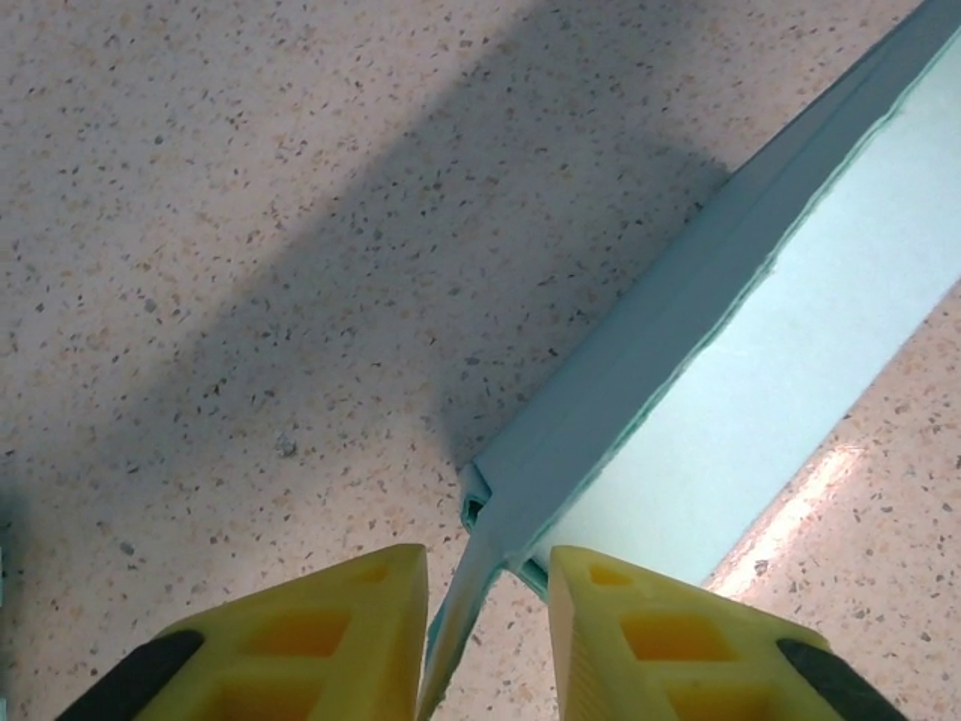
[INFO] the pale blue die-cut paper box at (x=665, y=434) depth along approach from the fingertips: 1.0in
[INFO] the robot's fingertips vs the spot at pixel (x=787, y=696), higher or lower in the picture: higher
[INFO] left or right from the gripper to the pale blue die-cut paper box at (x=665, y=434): right
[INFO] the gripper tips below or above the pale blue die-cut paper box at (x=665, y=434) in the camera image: below
